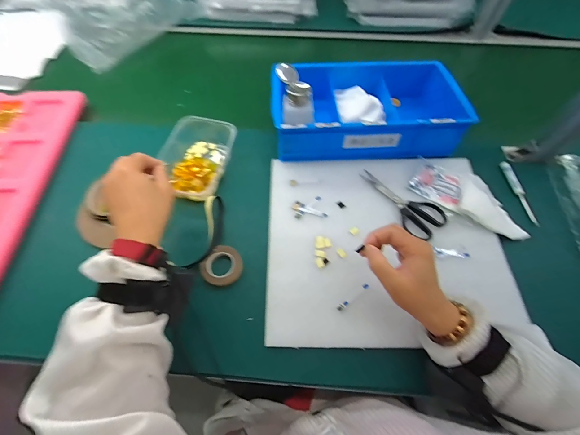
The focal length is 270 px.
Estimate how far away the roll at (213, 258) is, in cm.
43.0
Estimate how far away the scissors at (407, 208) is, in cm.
47.3
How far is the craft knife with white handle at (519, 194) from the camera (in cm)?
47.7
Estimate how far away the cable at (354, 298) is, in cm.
40.5
